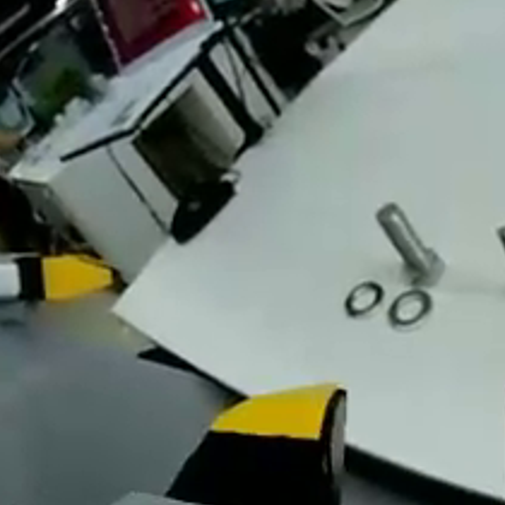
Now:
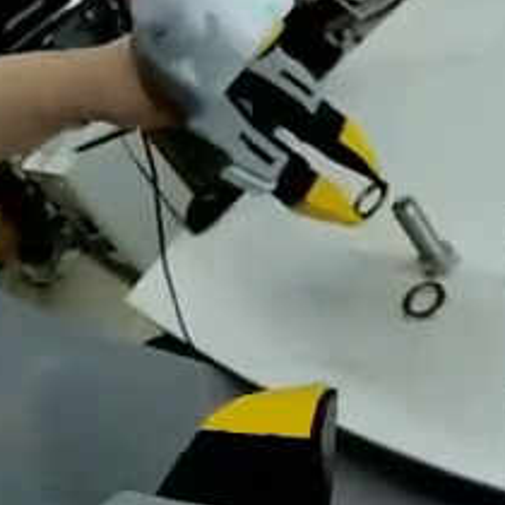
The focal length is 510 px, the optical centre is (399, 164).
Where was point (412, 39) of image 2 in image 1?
[396, 46]
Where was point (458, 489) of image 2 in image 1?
[447, 496]
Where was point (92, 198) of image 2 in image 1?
[77, 207]
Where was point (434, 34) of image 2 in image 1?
[417, 41]
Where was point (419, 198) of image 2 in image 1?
[403, 205]
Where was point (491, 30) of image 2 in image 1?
[475, 36]
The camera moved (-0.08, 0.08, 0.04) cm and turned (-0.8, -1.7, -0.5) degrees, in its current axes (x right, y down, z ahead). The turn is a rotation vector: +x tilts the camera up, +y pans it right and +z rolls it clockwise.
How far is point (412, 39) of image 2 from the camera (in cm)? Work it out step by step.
In image 1: (396, 46)
Lens distortion: small
Without the rotation = (396, 46) rotated by (0.8, 1.7, 0.5) degrees = (412, 38)
Shift in y = 38 - 39 = -1 px, too small to triangulate
Estimated depth ≈ 86.0 cm
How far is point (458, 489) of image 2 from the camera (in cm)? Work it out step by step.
In image 1: (447, 496)
Lens distortion: too large to triangulate
Estimated depth ≈ 24.8 cm
